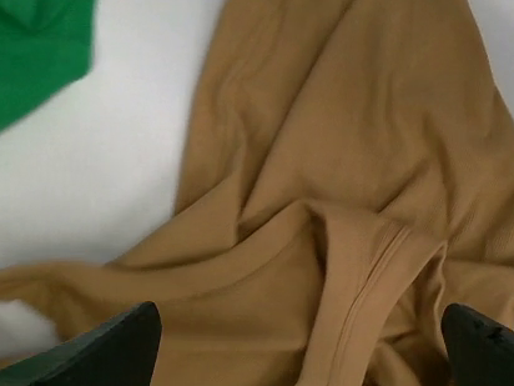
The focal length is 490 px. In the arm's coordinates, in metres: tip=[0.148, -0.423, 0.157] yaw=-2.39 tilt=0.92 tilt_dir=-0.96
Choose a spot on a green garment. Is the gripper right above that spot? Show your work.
Green garment: pixel (0, 20)
Where the gripper would land: (266, 299)
Gap right in the picture ~ -0.147 m
Gap up in the picture ~ 0.151 m
Picture right, in the arm's axes = (cos(yaw), sin(yaw)) = (cos(-2.39), sin(-2.39)) = (-0.731, -0.683)
Picture up, in the arm's axes = (-sin(yaw), cos(yaw)) = (0.683, -0.731)
Move = gap right * picture right + gap up * picture up = -0.147 * (-0.731, -0.683) + 0.151 * (0.683, -0.731) = (0.211, -0.010) m
New position = tip + move = (0.148, -0.423) + (0.211, -0.010) = (0.359, -0.433) m
Distance to move = sqrt(0.211**2 + (-0.010)**2) = 0.211 m
Lined up (within 0.02 m)? 0.211 >= 0.02, so no
